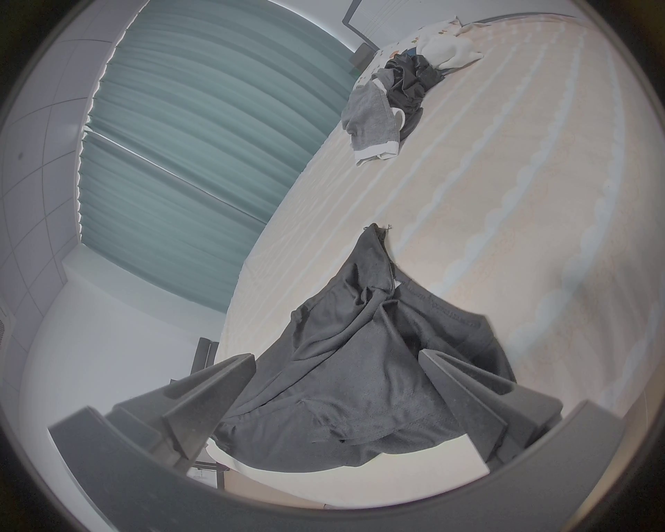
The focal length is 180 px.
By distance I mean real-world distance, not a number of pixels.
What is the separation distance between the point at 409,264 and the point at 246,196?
1.719 meters

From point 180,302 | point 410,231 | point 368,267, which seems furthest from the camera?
point 180,302

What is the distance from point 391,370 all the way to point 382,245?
14.0 centimetres

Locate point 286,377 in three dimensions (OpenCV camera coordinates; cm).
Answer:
(-7.1, 17.1, 24.8)

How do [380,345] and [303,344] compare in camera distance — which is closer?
[380,345]

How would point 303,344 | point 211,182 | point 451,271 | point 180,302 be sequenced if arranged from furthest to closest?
1. point 180,302
2. point 211,182
3. point 303,344
4. point 451,271

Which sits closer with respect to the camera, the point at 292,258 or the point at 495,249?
the point at 495,249

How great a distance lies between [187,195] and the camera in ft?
4.435

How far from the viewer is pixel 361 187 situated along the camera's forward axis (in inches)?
13.23

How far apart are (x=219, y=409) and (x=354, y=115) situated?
47.2 centimetres

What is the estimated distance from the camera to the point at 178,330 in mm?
1778

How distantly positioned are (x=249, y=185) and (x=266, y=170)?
0.208 meters

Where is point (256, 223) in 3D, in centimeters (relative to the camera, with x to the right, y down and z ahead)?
(-75.8, -43.0, 169.5)

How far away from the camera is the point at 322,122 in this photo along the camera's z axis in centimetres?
123.5

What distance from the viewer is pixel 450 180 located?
0.171m

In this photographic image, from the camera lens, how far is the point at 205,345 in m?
1.920

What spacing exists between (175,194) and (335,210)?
1.856 m

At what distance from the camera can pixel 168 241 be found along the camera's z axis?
156.6cm

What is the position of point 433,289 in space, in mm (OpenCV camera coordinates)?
(90, 20, 147)

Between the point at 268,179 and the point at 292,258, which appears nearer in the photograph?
the point at 292,258

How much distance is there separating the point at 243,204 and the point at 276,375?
65.72 inches

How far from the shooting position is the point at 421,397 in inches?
3.85

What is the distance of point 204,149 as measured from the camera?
45.42 inches
